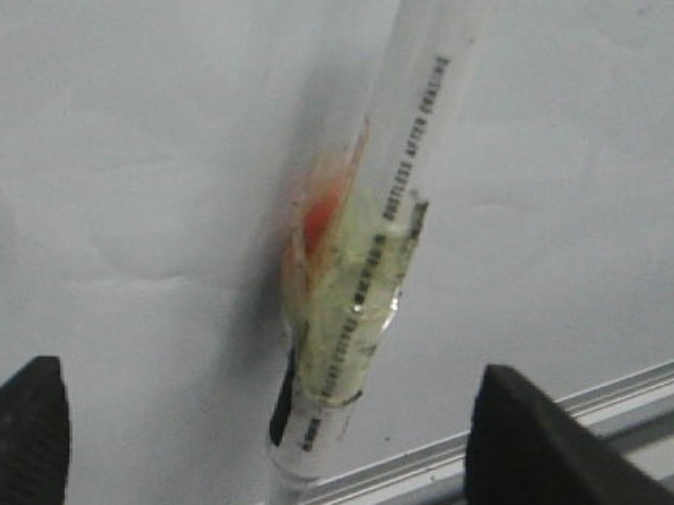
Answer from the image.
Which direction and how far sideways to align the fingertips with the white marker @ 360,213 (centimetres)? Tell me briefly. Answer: 1.6 centimeters to the right.
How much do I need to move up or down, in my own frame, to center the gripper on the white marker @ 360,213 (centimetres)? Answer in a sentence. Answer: Moving 2.1 centimeters up aligns it.
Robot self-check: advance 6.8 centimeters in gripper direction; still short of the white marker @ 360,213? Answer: No.
